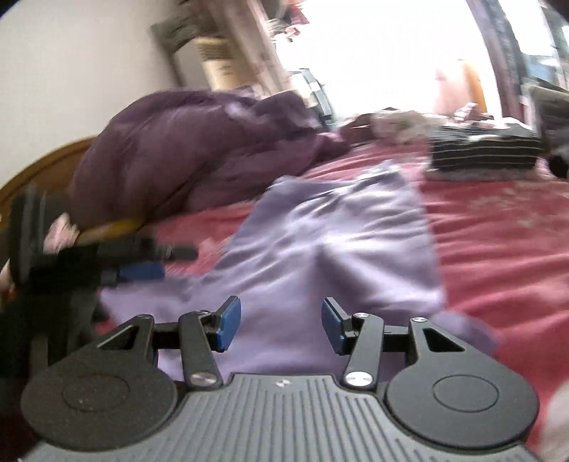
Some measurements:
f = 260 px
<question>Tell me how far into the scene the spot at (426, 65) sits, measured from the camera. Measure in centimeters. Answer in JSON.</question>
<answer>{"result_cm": 238.4}</answer>
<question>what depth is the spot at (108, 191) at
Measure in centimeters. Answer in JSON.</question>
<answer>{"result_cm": 79.8}</answer>
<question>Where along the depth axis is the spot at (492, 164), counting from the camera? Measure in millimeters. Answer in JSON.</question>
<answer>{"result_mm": 299}</answer>
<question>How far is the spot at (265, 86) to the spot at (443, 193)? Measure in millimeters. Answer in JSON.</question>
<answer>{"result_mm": 2100}</answer>
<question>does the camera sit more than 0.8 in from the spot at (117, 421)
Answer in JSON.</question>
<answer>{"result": true}</answer>
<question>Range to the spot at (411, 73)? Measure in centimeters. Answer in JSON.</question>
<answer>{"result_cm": 253.9}</answer>
